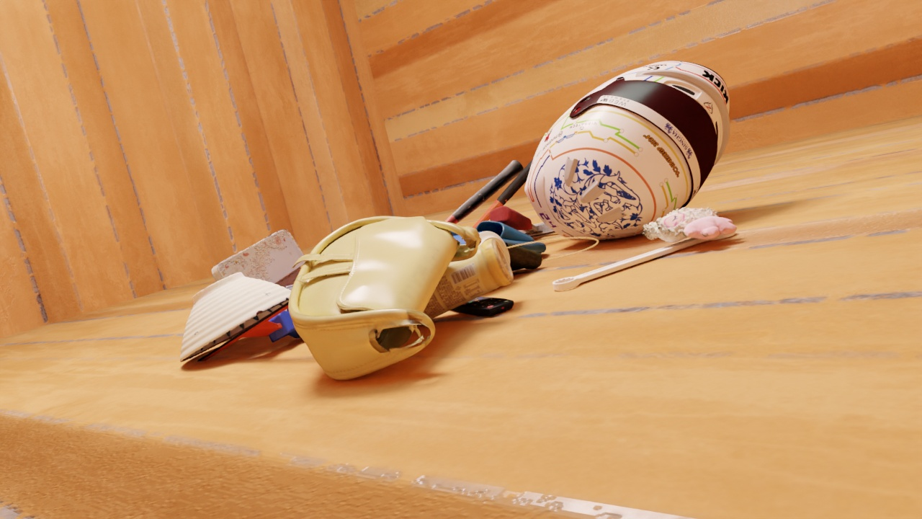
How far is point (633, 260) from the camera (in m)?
0.821
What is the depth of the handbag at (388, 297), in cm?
67.0
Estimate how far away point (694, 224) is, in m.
0.814
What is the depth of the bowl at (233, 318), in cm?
90.6
